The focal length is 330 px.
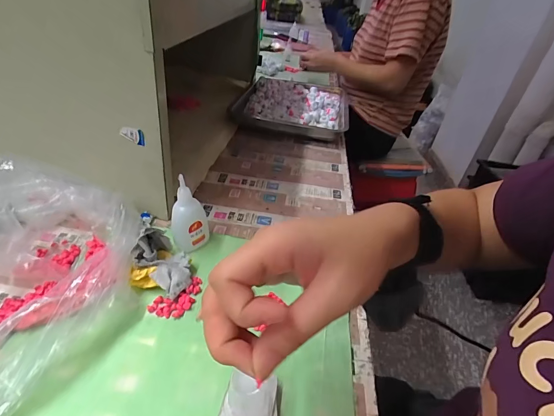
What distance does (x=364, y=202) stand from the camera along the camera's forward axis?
1030 millimetres

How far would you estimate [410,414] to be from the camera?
1.251 ft

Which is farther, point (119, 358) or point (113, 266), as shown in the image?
point (113, 266)

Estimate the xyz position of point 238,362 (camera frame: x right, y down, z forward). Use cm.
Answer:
(-2.0, 8.0, 17.2)

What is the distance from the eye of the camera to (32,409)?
9.76 inches

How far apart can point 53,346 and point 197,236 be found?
0.580ft

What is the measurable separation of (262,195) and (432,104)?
1515 millimetres

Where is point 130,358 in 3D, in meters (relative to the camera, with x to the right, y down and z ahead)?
(-0.128, 0.132, 0.289)

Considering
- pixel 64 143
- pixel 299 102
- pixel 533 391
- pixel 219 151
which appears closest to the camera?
pixel 533 391

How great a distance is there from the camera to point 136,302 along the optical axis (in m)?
0.329

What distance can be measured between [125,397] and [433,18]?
829 millimetres

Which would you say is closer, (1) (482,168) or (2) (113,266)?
(2) (113,266)

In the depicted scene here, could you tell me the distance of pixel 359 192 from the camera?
1.013 metres

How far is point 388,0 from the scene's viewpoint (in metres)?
0.719

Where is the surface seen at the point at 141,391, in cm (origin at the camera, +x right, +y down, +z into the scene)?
(-11.0, 14.9, 26.9)

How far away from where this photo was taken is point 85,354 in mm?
287

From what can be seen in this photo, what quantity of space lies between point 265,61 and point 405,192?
1.904 feet

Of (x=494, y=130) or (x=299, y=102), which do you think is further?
(x=494, y=130)

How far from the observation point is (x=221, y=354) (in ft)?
0.564

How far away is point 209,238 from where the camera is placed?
415mm

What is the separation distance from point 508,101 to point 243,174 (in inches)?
55.05

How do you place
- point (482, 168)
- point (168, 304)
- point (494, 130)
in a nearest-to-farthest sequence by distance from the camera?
point (168, 304), point (482, 168), point (494, 130)

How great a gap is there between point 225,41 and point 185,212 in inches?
15.30
